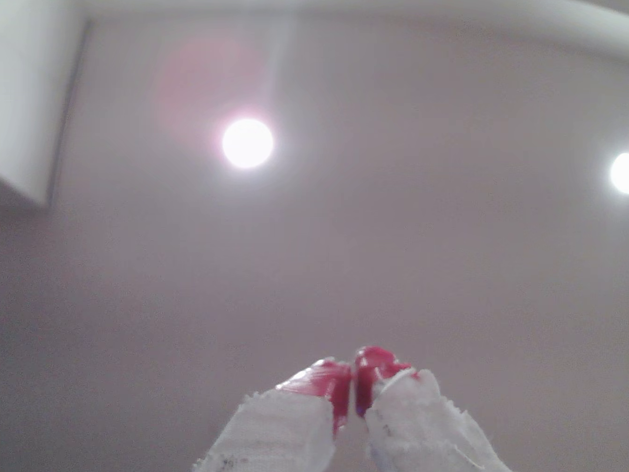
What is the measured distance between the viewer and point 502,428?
0.846 m

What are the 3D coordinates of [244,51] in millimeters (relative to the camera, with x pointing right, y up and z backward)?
(-119, 316, -931)

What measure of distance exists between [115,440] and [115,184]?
1.359 feet

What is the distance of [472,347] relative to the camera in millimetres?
862

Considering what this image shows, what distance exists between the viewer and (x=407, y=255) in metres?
0.879

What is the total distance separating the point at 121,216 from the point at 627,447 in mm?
985

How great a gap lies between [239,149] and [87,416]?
19.62 inches

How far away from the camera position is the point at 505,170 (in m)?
0.909

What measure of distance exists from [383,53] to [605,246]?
0.515 metres

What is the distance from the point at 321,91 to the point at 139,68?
0.318 m

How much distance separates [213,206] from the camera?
34.79 inches

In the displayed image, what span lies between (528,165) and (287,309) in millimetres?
468

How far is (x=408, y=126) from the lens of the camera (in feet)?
3.002

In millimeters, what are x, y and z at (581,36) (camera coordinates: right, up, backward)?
(515, 388, -932)

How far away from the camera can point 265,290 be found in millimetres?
864

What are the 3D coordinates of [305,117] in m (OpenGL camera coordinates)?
(-0.015, 0.192, -0.914)

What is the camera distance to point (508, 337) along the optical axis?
34.12 inches

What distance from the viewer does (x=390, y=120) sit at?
36.08 inches
